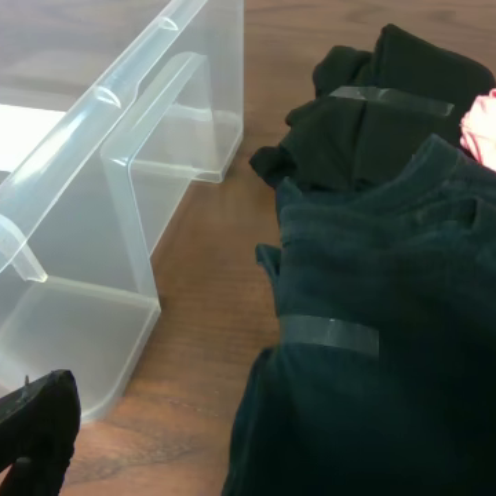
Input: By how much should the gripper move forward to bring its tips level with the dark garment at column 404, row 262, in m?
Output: 0.13 meters more.
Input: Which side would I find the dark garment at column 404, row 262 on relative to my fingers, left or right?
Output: Right!
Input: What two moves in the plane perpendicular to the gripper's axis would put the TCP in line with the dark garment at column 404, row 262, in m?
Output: It's 0.05 meters right and 0.03 meters down in the gripper's frame.
